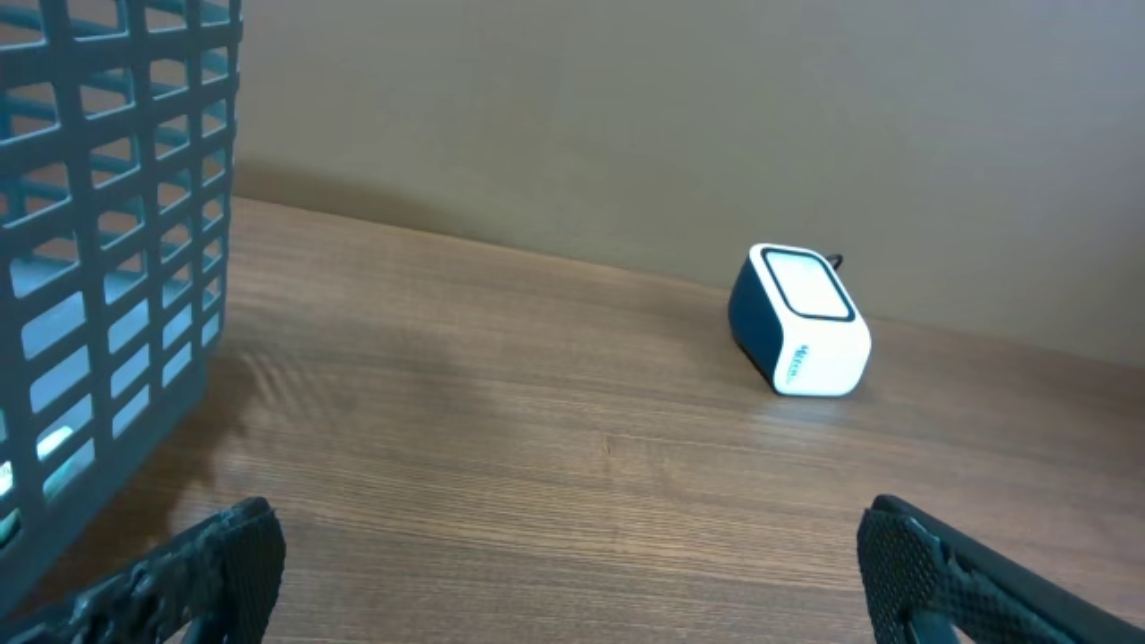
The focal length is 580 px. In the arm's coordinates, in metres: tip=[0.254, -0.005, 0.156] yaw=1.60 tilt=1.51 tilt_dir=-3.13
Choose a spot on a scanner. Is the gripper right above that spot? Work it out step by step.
Scanner: at (800, 319)
Going straight down, the gripper lands: below the picture
Error right in the picture ≈ 0.212 m
Error up in the picture ≈ 0.343 m
Picture right, in the arm's axes = (cos(yaw), sin(yaw)) = (cos(1.60), sin(1.60)) = (-0.029, 1.000)
Picture up, in the arm's axes = (-sin(yaw), cos(yaw)) = (-1.000, -0.029)
Move = error right × picture right + error up × picture up = 0.212 × (-0.029, 1.000) + 0.343 × (-1.000, -0.029) = (-0.349, 0.202) m
Goal = tip + move = (0.254, -0.005) + (-0.349, 0.202) = (-0.095, 0.197) m
Length of the move = √((-0.349)² + 0.202²) = 0.403 m
Lined up (within 0.02 m)? 0.403 ≥ 0.02, so no
